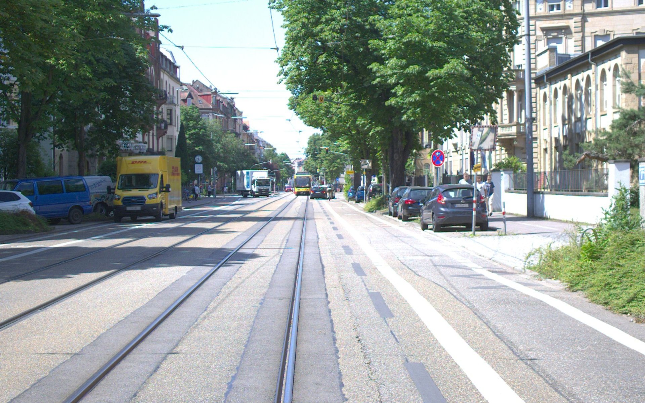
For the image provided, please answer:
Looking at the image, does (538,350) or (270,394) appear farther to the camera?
(538,350)

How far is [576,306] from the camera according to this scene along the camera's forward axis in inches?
562

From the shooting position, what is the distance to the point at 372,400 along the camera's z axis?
26.4ft

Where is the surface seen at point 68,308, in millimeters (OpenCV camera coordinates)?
(-3045, 1333, 13887)

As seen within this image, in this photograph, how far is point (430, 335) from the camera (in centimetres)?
1131

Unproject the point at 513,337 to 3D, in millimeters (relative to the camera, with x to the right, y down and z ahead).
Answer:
(1904, 1372, 11334)

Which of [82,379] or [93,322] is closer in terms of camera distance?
[82,379]

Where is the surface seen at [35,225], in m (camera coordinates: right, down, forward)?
(-9.14, 0.91, 36.94)

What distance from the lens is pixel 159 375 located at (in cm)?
900

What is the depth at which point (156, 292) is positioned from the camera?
15.7 meters

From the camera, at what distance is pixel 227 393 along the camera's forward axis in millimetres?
8153

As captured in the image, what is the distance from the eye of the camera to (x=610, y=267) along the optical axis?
52.5 feet

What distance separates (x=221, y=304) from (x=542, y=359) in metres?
5.29

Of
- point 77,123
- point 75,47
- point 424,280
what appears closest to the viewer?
point 424,280

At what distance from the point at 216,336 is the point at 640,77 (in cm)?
3938

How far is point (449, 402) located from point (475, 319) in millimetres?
4937

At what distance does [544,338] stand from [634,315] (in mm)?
2658

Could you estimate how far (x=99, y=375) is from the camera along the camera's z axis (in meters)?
8.99

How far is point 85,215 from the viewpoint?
46303 millimetres

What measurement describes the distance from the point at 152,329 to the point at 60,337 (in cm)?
97

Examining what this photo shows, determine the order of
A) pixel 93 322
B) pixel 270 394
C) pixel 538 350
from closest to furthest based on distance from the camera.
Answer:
1. pixel 270 394
2. pixel 538 350
3. pixel 93 322

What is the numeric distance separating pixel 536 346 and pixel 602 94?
1985 inches

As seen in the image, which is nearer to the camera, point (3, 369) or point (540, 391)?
point (540, 391)
